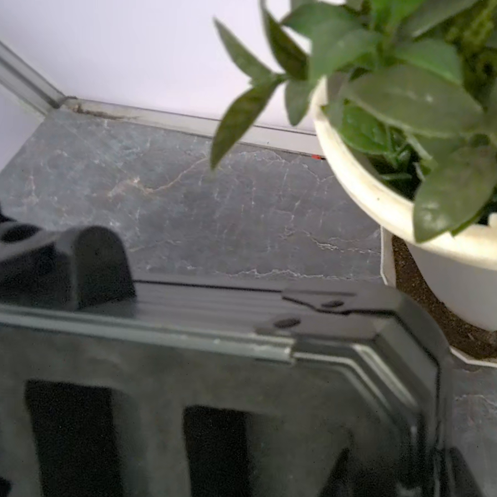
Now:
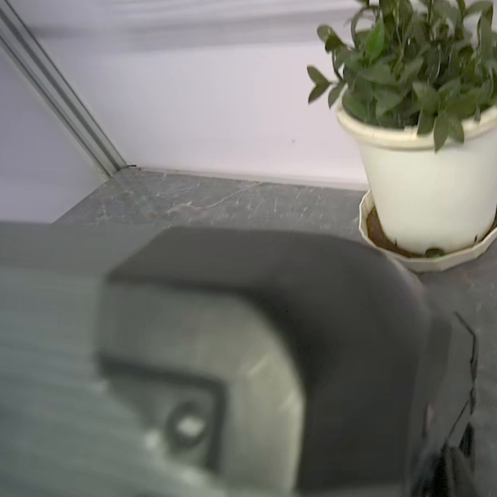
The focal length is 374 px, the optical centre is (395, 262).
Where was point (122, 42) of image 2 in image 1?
out of view
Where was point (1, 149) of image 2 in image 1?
out of view
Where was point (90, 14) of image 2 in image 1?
out of view
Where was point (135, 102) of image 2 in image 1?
[24, 15]
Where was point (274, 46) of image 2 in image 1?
out of view
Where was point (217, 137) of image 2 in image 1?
[157, 71]
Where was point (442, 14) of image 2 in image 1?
out of view
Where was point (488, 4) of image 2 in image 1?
out of view
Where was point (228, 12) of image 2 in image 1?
out of view
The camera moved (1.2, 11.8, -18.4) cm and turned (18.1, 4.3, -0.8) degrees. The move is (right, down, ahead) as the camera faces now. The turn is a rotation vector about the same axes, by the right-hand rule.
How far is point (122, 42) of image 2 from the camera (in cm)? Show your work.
Same point in image 1: out of view, so can't triangulate
Estimated depth ≈ 50.2 cm
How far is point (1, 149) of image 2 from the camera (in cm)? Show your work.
Same point in image 1: out of view, so can't triangulate
Estimated depth ≈ 51.8 cm
